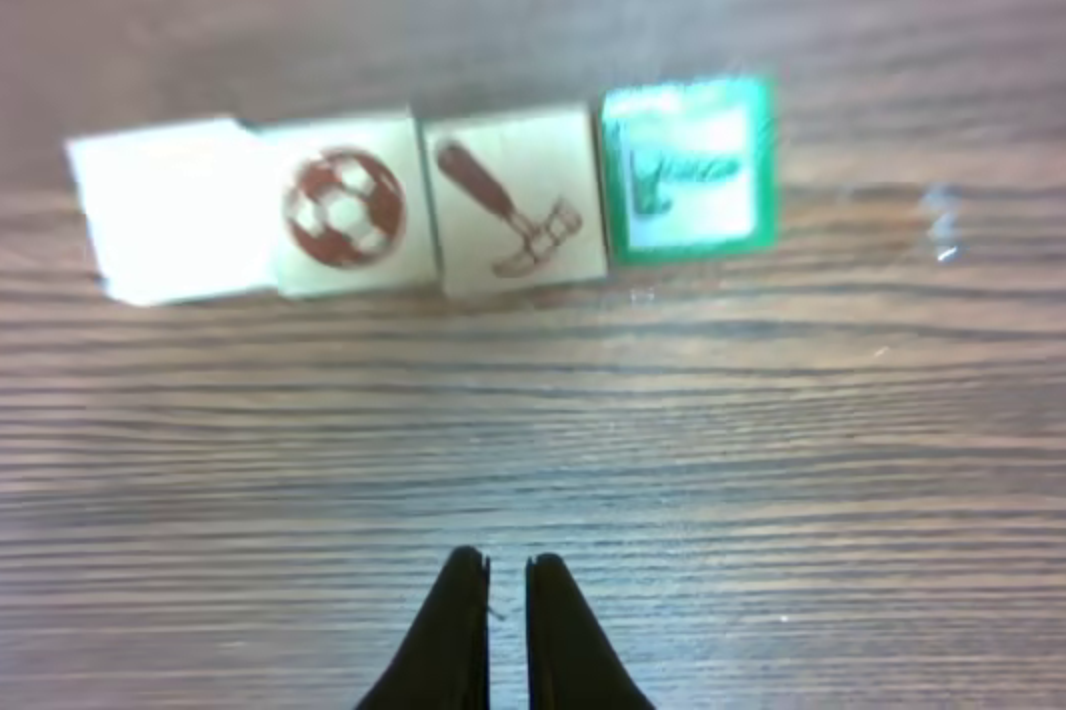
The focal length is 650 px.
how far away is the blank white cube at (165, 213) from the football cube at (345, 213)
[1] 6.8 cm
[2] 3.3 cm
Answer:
[2]
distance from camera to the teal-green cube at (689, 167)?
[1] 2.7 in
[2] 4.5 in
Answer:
[2]
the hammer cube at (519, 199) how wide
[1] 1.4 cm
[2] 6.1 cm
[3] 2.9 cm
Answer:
[3]
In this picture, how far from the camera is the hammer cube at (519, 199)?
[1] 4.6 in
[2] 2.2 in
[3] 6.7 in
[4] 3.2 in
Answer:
[1]
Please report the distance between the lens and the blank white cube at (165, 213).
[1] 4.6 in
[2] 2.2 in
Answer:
[1]
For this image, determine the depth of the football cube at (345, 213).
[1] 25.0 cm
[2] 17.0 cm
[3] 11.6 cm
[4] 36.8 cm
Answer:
[3]
